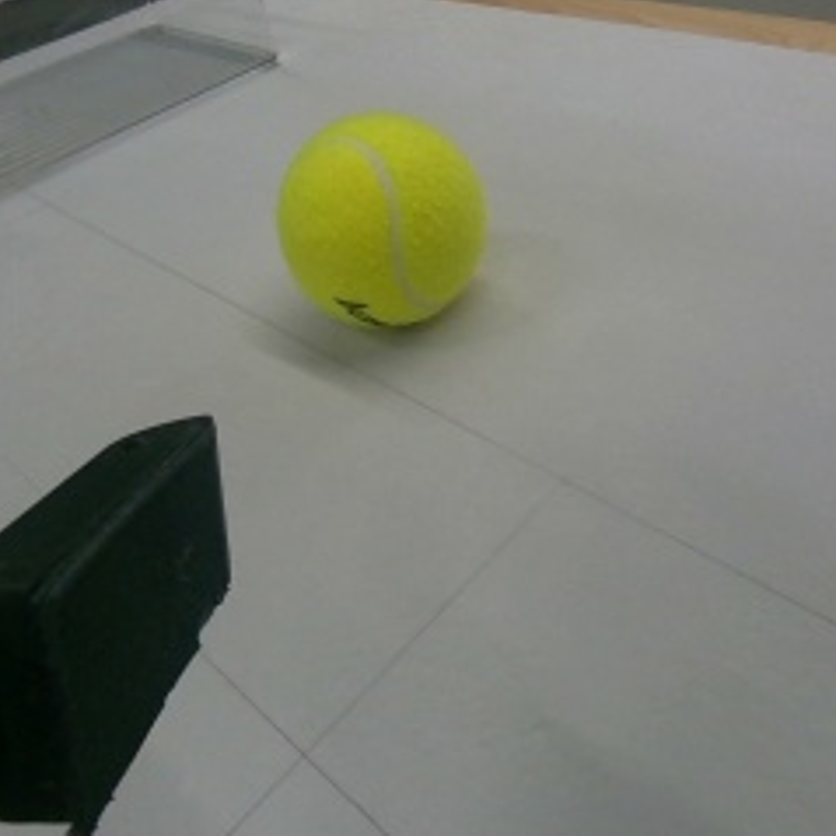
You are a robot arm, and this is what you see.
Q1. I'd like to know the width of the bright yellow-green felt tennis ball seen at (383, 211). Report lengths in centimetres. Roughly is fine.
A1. 6 cm, roughly.

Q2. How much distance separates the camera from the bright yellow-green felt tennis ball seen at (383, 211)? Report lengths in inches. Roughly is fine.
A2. Approximately 8 in.

